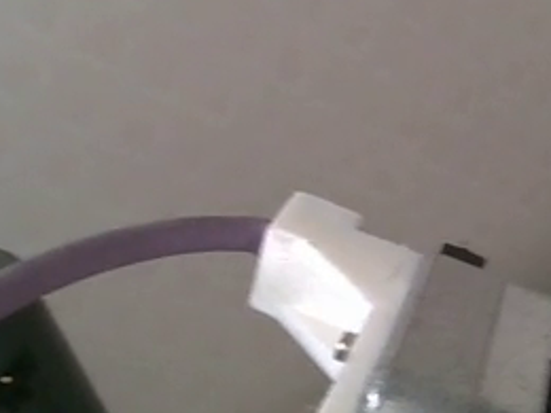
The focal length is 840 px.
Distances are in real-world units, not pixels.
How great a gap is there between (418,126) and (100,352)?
1.129ft

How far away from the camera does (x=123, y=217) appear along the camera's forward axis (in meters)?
0.663

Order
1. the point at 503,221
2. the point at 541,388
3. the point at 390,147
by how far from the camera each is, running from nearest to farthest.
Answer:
the point at 541,388 → the point at 390,147 → the point at 503,221

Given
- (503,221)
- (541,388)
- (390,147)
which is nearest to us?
(541,388)

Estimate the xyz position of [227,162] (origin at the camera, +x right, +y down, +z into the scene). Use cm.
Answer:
(-3.8, -3.7, 68.8)

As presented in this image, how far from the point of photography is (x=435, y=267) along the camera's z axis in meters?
0.139

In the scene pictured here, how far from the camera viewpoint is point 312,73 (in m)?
0.692

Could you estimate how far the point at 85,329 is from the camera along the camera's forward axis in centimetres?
68.6

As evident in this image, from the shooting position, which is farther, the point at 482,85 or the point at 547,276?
the point at 547,276

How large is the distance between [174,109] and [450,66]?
0.270 m

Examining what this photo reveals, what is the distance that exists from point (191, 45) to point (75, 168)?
0.414 ft

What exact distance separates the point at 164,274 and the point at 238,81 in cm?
17.1

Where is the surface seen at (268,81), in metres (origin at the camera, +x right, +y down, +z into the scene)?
(-0.005, -0.102, 0.675)

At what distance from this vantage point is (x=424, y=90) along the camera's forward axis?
0.756 m

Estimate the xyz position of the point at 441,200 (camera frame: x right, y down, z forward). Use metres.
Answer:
(0.165, -0.007, 0.821)

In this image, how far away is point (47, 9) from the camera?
573 millimetres

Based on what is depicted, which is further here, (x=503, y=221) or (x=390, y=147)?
(x=503, y=221)

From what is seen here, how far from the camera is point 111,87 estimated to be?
617 mm

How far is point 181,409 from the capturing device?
0.767 meters

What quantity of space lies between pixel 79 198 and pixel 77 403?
0.481 metres

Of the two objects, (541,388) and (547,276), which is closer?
(541,388)

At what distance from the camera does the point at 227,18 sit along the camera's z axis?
637 mm

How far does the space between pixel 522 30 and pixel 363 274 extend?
700 mm
